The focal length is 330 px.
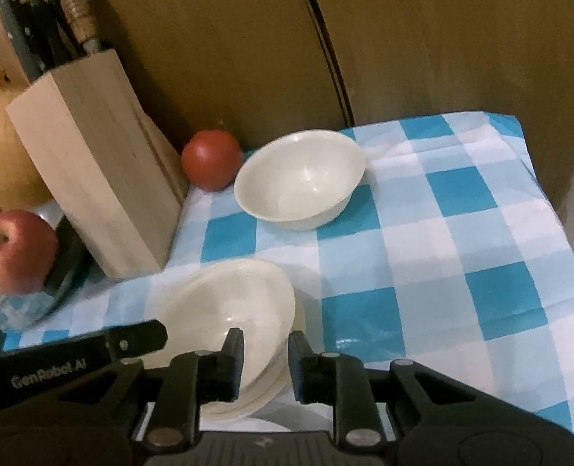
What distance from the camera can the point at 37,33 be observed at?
7.92 inches

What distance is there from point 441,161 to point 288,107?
0.178 meters

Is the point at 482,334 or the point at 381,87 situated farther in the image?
the point at 381,87

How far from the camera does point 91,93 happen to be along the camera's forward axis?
243 mm

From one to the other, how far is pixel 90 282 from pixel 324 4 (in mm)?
393

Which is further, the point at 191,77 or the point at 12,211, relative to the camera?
the point at 191,77

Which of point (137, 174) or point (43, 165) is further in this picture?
point (137, 174)

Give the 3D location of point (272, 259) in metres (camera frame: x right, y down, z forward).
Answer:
(-0.012, 0.023, 0.286)

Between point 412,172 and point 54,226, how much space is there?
366 millimetres

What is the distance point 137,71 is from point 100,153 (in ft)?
0.442

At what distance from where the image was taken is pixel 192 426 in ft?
0.184

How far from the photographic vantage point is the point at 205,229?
0.339 m

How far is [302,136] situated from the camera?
1.046 feet

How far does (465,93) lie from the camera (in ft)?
1.084

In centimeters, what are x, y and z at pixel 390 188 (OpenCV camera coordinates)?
(9.5, -4.2, 30.0)

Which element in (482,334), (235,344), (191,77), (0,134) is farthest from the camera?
(191,77)

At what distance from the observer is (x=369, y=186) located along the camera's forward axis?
309 mm

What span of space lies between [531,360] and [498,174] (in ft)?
0.582

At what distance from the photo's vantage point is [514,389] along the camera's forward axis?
0.529ft

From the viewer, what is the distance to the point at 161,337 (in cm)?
16.4

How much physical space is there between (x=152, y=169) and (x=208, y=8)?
0.587 feet

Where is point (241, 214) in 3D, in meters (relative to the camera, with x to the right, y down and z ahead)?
(-0.045, -0.018, 0.335)

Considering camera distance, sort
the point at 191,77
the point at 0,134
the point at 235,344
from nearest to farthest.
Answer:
the point at 235,344 < the point at 0,134 < the point at 191,77
